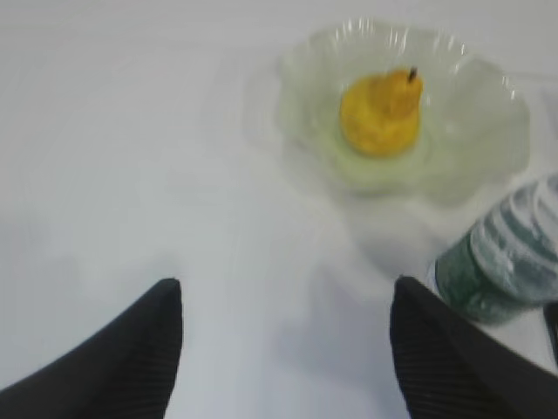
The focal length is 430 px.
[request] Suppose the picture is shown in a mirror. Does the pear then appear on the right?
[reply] no
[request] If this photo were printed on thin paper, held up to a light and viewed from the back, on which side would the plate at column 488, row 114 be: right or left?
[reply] left
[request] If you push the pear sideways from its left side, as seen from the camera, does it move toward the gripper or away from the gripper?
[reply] away from the gripper
